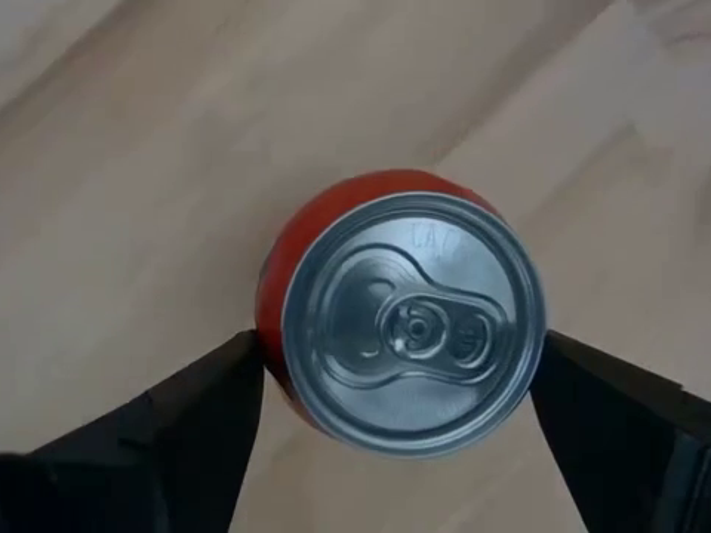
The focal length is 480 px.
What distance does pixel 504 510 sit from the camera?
242mm

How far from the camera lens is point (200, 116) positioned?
20.3 centimetres

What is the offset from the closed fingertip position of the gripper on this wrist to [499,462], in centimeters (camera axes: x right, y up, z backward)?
(6.4, -7.8, -13.0)

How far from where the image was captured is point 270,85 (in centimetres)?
20.6

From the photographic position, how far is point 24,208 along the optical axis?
19.6 centimetres

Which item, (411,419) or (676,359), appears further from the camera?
(676,359)

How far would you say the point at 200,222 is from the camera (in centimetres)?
20.7

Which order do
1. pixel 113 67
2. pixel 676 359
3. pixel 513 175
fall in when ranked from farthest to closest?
pixel 676 359, pixel 513 175, pixel 113 67

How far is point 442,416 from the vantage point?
9.6 centimetres

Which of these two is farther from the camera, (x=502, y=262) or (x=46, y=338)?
(x=46, y=338)

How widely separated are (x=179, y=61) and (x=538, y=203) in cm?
17.2

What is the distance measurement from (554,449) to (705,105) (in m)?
0.225

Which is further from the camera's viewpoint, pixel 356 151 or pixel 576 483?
pixel 356 151

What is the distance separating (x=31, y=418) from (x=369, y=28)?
22.6 cm

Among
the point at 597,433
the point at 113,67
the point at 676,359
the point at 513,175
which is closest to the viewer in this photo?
the point at 597,433

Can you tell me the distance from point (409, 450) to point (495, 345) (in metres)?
0.027

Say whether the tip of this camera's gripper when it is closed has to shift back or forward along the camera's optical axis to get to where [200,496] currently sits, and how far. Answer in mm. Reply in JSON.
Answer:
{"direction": "back", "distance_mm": 37}

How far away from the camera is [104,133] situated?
0.198m

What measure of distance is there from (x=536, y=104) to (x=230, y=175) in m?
0.144

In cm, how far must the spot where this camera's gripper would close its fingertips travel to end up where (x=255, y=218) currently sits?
12.1

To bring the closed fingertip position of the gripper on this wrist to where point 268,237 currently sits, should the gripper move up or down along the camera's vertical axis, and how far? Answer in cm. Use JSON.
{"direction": "up", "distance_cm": 3.3}

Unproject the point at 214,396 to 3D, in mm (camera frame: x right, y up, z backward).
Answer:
(-23, -21, -76)

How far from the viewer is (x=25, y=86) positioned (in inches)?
7.55

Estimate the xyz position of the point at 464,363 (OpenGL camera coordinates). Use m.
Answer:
(0.022, -0.020, -0.097)

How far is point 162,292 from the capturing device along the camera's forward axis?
8.17 inches

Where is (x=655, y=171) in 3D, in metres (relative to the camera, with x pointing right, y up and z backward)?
(0.146, 0.047, -0.236)

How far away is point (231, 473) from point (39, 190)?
17.1 centimetres
